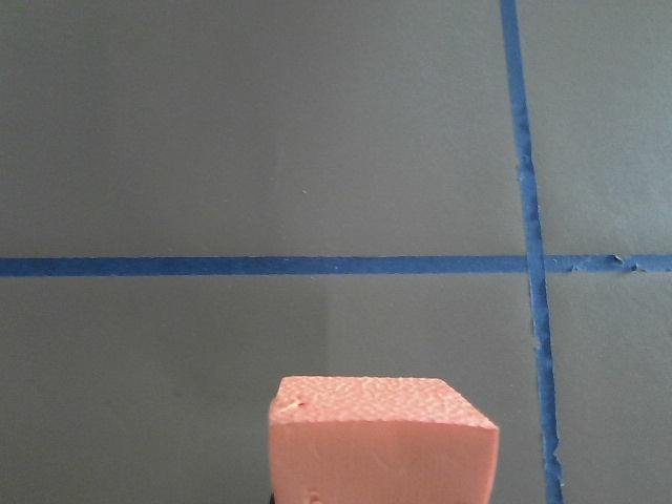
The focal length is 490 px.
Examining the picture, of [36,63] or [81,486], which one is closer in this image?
[81,486]

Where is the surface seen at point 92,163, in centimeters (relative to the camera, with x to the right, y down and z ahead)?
(-13.3, -5.0, 26.6)

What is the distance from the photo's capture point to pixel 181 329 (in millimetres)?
257

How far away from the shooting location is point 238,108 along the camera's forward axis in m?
0.275

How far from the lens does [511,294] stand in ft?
0.889

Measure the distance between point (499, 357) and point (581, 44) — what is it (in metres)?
0.195

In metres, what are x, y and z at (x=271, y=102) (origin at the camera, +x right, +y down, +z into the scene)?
(-0.037, -0.086, 0.277)

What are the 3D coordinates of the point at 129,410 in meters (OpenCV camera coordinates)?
(-0.106, 0.080, 0.250)

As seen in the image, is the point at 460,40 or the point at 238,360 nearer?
the point at 238,360

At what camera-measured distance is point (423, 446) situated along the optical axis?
5.28 inches

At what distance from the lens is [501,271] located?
27.2cm

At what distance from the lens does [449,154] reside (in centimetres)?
28.0

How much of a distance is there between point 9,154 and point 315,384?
22.1 centimetres

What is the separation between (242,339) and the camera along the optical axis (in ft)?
0.847

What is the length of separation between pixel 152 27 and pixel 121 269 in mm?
139

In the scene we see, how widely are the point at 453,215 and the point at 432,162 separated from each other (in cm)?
3.3

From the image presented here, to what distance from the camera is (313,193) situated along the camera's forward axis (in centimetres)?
27.2

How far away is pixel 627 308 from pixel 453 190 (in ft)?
0.388

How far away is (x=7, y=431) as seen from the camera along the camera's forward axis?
245 mm

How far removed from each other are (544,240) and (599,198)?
0.042 m
